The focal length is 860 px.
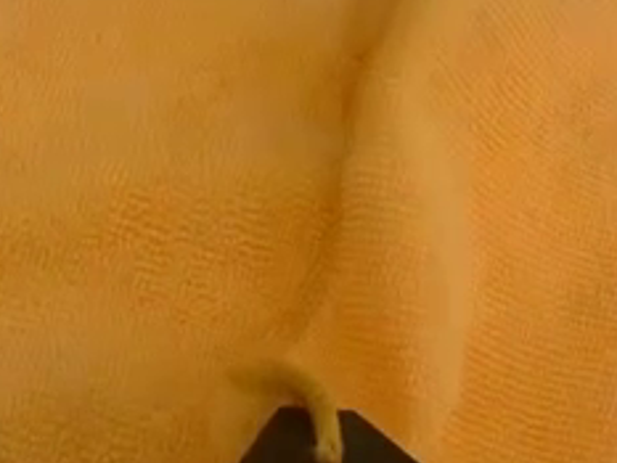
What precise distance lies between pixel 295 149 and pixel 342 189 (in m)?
0.02

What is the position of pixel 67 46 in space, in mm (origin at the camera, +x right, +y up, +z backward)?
(-50, 38, -178)

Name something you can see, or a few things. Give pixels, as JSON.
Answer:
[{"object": "towel", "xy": [319, 411]}]

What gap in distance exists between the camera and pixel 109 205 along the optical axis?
0.548ft

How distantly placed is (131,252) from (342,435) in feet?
0.26

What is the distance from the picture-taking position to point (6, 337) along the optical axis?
0.15 metres

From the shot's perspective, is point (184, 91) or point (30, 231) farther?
point (184, 91)

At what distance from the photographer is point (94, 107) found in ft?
0.57

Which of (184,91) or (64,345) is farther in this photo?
(184,91)

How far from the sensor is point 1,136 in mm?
166

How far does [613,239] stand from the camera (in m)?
0.17

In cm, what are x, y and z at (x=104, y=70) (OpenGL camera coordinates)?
(-4.2, 3.3, -17.8)

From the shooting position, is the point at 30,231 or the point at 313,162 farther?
the point at 313,162

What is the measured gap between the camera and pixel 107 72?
0.18 m

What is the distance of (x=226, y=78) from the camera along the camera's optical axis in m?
0.19

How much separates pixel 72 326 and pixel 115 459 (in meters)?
0.03

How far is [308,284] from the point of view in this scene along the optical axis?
173 millimetres

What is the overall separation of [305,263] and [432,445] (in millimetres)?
45
